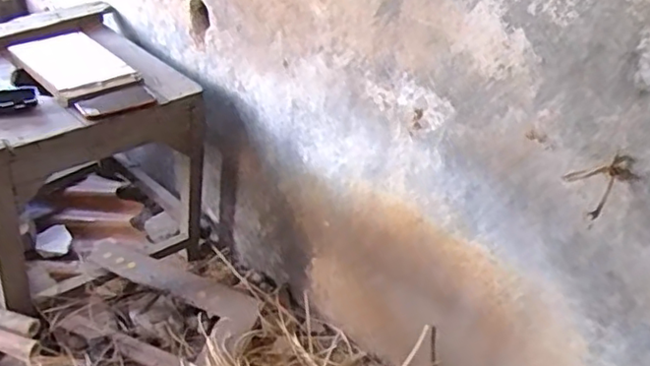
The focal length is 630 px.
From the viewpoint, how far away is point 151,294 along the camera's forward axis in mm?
1307

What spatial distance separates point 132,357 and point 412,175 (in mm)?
612

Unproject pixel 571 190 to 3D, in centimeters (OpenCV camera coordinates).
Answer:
(30.9, 0.9, 81.5)

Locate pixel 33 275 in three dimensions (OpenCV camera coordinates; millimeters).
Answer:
(-626, 200, 1339)

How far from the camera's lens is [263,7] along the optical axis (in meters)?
1.055

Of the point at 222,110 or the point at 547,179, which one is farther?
the point at 222,110

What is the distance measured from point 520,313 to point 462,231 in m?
0.144

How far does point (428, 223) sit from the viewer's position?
3.286 feet

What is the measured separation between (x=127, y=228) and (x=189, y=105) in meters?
0.475

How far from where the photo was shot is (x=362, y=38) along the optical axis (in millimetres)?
950

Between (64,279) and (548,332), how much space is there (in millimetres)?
940

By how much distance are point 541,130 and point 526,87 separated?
5.9cm

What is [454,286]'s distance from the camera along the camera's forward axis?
1.025 metres

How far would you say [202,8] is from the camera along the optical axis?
3.930 feet

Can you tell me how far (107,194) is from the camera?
1.559m

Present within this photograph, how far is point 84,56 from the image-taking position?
128.0 centimetres

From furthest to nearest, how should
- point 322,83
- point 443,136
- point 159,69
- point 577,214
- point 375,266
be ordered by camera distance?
point 159,69, point 375,266, point 322,83, point 443,136, point 577,214

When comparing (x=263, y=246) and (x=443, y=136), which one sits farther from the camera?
(x=263, y=246)

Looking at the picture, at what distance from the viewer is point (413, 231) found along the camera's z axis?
3.388ft

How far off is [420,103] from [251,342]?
1.821 feet

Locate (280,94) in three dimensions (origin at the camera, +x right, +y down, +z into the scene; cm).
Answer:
(-8.0, -15.9, 114.0)

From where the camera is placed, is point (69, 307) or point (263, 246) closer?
point (69, 307)

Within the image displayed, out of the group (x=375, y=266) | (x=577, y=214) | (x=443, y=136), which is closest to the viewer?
(x=577, y=214)
